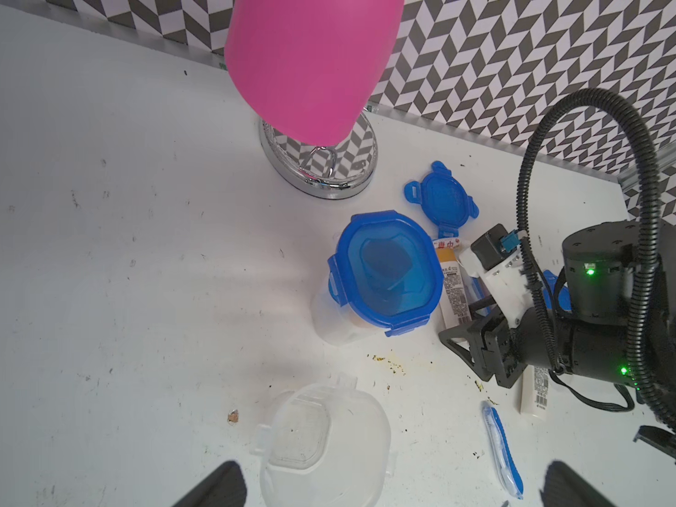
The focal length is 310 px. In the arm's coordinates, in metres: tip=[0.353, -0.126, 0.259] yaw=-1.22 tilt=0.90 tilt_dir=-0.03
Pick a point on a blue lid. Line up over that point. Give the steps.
Blue lid: pixel (387, 276)
Going straight down, the gripper lands at: (278, 431)
Gap right in the picture ~ 0.051 m
Gap up in the picture ~ 0.106 m
Picture right, in the arm's axes = (cos(yaw), sin(yaw)) = (cos(-1.22), sin(-1.22)) = (0.344, -0.939)
Picture up, in the arm's axes = (-sin(yaw), cos(yaw)) = (0.939, 0.344)
Move = gap right * picture right + gap up * picture up = 0.051 * (0.344, -0.939) + 0.106 * (0.939, 0.344) = (0.117, -0.011) m
Target = tip + move = (0.353, -0.126) + (0.117, -0.011) = (0.470, -0.137) m
Length of the move = sqrt(0.117**2 + (-0.011)**2) = 0.118 m
Lined up already (within 0.02 m)? 0.118 >= 0.02, so no
